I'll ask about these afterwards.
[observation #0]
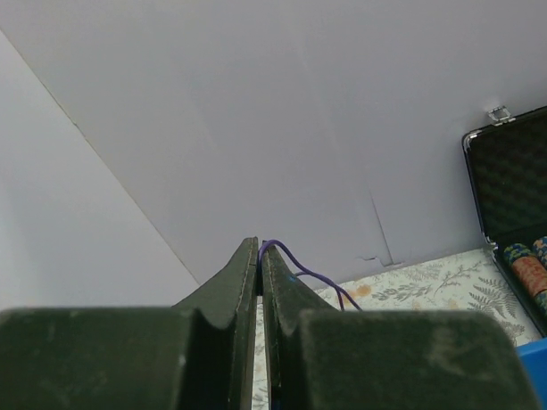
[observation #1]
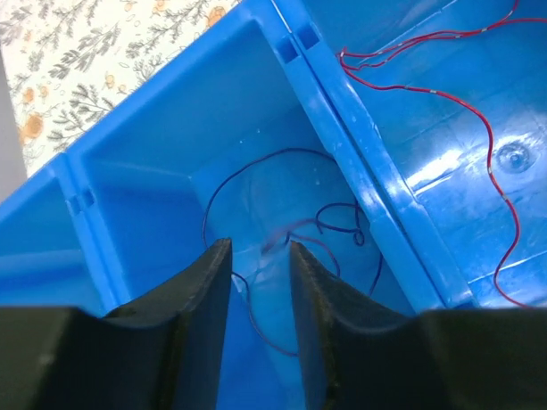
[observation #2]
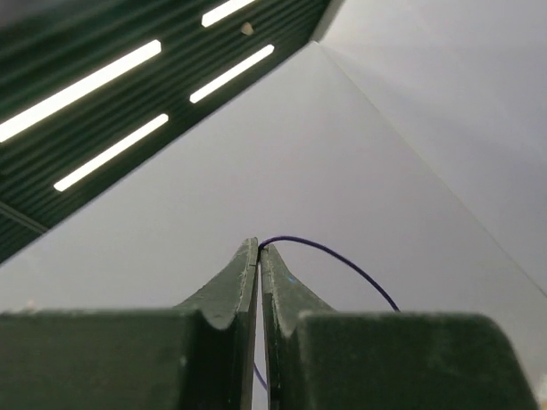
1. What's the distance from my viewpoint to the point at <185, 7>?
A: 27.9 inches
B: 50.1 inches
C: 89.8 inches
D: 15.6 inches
C
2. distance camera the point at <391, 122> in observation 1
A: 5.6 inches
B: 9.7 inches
B
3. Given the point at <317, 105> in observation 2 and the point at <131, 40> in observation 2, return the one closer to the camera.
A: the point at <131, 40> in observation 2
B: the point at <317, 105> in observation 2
B
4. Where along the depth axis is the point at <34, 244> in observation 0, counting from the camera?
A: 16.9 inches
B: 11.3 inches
A
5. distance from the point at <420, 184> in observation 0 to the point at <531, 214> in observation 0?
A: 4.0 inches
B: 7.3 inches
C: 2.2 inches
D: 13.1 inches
B
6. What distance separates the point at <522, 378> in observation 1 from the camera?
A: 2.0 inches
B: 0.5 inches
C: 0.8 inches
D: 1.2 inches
D
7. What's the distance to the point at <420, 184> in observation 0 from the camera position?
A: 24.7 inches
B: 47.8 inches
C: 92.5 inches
A
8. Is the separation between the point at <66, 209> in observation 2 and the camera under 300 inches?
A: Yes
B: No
A
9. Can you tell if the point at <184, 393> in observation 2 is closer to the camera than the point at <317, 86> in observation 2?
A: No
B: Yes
B
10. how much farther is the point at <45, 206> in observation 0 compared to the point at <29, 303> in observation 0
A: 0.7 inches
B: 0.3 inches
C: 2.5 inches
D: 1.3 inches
C
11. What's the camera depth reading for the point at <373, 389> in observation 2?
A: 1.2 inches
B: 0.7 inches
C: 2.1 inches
A
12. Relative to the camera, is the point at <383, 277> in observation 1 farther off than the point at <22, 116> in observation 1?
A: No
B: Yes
A
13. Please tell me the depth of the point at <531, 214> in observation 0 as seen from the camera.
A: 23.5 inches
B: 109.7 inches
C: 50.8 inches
A
